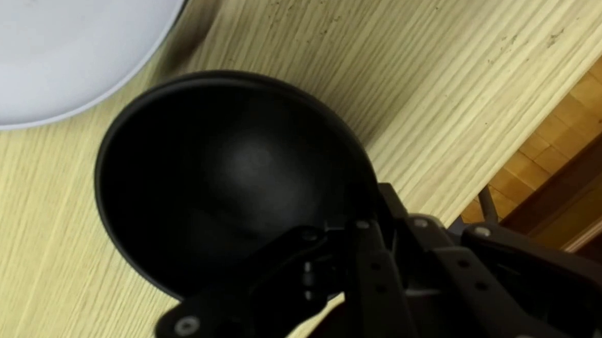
distance from the surface at <540, 178> to the surface at <349, 24> = 1060 millimeters
the surface at <349, 24> camera range = 193 millimeters
depth excess of the surface at <591, 80> over the surface at <110, 310> = 622 millimeters
nearer to lens (the surface at <103, 203> / the surface at <553, 112>) = The surface at <103, 203>
proximity winner the surface at <66, 255> vs the surface at <540, 178> = The surface at <66, 255>
